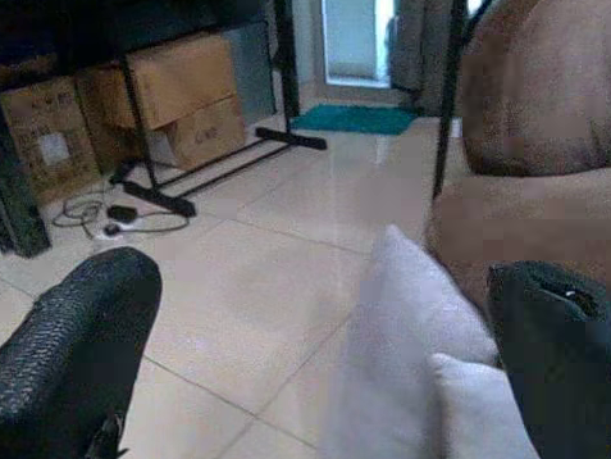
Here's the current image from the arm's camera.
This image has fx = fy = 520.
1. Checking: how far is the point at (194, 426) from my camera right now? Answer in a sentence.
I'd estimate 36.1 inches.
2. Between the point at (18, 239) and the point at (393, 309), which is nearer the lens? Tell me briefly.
Going with the point at (393, 309).
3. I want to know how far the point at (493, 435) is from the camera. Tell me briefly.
Maybe 16.9 inches.
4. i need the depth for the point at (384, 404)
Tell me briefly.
Depth: 22.0 inches.
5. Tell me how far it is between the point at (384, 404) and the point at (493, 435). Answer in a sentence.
My estimate is 5.8 inches.
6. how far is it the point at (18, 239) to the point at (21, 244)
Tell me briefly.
roughly 0.7 inches
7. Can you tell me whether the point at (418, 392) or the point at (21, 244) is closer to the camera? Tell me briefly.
The point at (418, 392), it seems.
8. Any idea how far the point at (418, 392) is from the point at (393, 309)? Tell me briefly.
About 3.9 inches apart.
